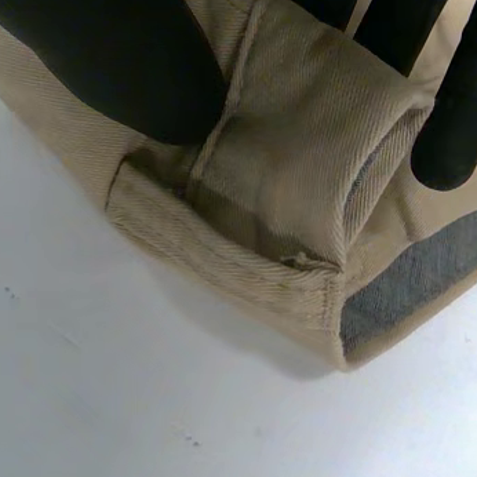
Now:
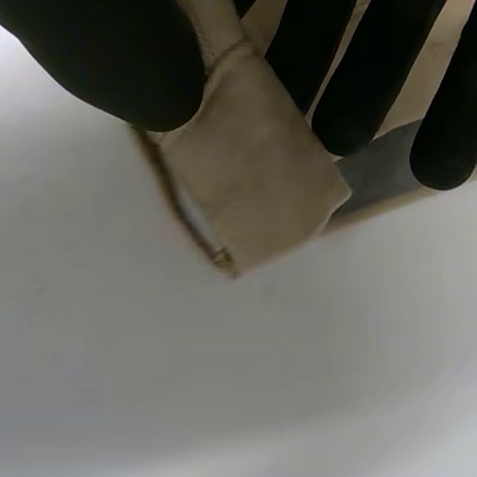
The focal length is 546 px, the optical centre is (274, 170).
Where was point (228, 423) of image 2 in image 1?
out of view
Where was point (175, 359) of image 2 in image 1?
out of view
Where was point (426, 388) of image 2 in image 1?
out of view
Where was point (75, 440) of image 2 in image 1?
out of view
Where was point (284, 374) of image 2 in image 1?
out of view
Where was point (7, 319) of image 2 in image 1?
out of view
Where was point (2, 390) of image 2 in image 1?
out of view
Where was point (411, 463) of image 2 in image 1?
out of view
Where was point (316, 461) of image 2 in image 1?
out of view
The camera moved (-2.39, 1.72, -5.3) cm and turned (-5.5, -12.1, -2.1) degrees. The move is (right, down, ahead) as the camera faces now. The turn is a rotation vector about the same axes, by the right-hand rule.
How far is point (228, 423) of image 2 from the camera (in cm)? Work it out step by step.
In image 1: out of view, so can't triangulate
Depth by eye ≈ 17.0 cm
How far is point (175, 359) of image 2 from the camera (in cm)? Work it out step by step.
In image 1: out of view, so can't triangulate
Depth by eye ≈ 16.9 cm
